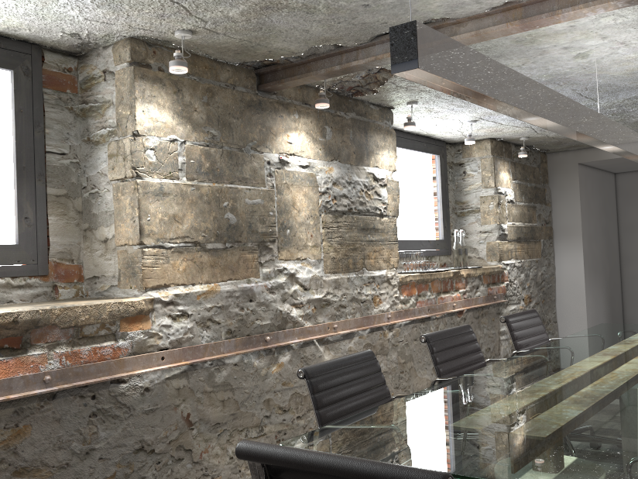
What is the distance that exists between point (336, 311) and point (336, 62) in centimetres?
139

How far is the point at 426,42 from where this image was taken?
1.61 meters

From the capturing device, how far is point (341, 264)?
3915 millimetres

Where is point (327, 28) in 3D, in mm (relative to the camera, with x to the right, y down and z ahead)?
(34, -873, 2835)

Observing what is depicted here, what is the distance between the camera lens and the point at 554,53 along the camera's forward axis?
11.0ft

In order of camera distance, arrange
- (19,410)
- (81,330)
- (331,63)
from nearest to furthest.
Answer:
1. (19,410)
2. (81,330)
3. (331,63)

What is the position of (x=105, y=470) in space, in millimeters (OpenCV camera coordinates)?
(-809, 874, 2621)

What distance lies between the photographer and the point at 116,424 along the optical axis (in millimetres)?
2665

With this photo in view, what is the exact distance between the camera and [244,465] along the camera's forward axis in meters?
3.21

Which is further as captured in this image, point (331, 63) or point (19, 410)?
point (331, 63)

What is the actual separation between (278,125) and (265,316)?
0.98 metres

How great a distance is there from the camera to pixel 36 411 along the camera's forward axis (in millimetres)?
2406

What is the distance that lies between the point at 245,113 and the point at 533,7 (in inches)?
55.6

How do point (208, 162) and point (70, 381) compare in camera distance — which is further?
point (208, 162)

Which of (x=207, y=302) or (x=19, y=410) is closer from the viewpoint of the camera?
(x=19, y=410)

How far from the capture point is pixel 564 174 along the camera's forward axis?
6736 millimetres

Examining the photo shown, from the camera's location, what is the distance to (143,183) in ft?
9.27

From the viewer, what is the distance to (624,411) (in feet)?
6.62

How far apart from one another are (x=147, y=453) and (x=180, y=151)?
127cm

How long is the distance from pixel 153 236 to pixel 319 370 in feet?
3.18

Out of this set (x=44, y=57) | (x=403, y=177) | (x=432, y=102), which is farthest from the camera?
(x=403, y=177)

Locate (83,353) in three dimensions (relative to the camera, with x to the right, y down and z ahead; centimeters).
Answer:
(-87, 42, 255)

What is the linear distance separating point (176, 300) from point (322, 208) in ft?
3.80
